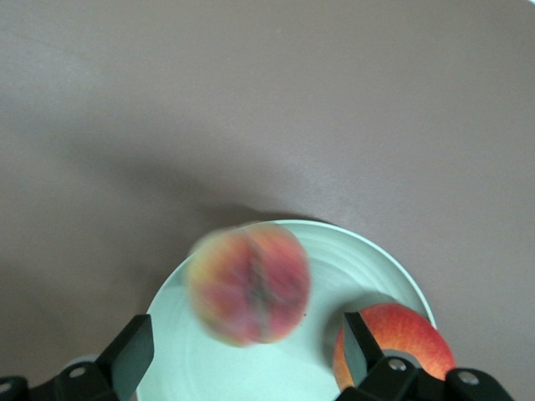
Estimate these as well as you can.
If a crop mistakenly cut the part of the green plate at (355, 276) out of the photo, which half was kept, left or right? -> left
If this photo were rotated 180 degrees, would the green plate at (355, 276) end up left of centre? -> yes
